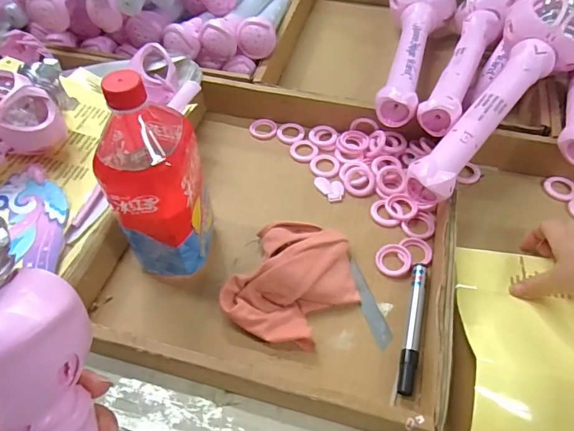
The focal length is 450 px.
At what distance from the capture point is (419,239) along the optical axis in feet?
1.651

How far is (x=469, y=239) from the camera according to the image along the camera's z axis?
52.1cm

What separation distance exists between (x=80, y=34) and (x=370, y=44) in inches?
17.74

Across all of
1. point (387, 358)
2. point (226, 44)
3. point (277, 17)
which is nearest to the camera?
point (387, 358)

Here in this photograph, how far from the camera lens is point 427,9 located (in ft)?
2.206

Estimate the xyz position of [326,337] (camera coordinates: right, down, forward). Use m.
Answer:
(0.039, 0.119, 0.441)

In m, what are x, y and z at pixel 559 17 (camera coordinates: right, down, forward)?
(0.327, -0.237, 0.542)

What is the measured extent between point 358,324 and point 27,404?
298 millimetres

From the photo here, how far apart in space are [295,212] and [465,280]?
20.3 centimetres

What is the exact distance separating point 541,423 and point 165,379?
0.332 meters

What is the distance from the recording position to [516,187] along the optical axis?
56.6cm

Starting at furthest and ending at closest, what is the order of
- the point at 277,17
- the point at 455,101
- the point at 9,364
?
the point at 277,17, the point at 455,101, the point at 9,364

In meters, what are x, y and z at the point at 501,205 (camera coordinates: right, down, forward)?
(0.261, -0.012, 0.550)

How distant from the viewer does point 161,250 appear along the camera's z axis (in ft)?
1.435

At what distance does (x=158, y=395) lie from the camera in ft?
1.365

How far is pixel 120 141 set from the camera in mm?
430

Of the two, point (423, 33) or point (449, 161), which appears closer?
point (449, 161)

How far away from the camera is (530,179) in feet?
1.880

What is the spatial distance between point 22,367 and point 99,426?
0.290ft

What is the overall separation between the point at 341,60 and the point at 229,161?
271 mm

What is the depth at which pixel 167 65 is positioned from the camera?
594 mm

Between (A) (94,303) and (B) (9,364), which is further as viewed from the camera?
(A) (94,303)
